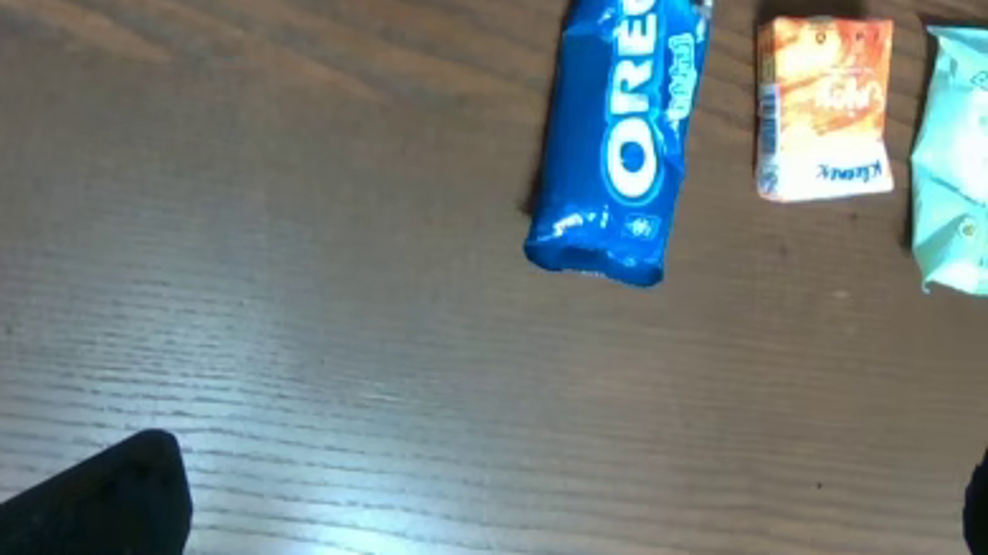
### Looking at this frame, how far are the fingertips from the mint-green packet? Answer in a sentence.
Measured at the fingertips, my distance to the mint-green packet is 325 mm.

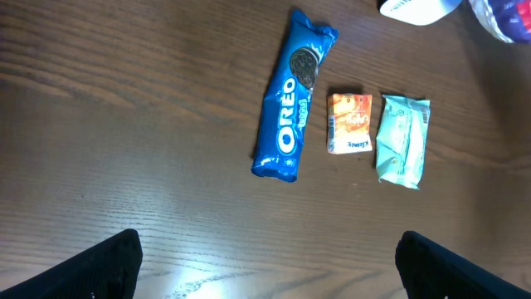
### Looking at this frame, how far are the fingertips from the mint-green packet seen at <402, 133>? Answer in a sentence.
Measured at the fingertips, my distance to the mint-green packet seen at <402, 133> is 324 mm.

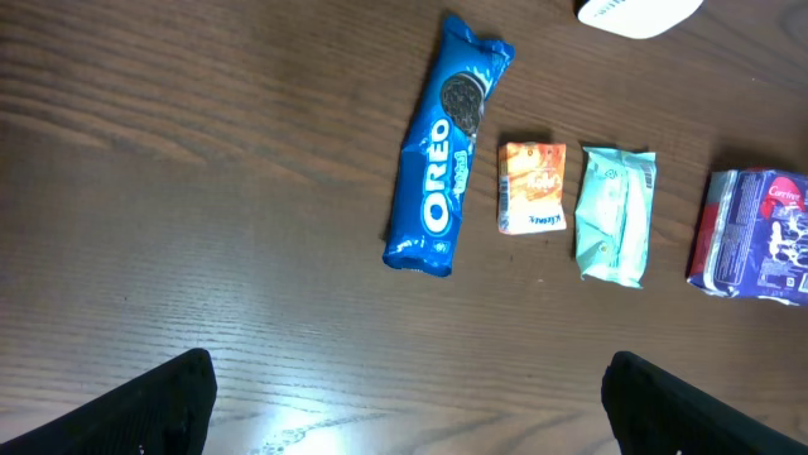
### Looking at this frame, how far are the fingertips from the blue packet seen at <472, 63>? Answer in a sentence.
Measured at the fingertips, my distance to the blue packet seen at <472, 63> is 270 mm.

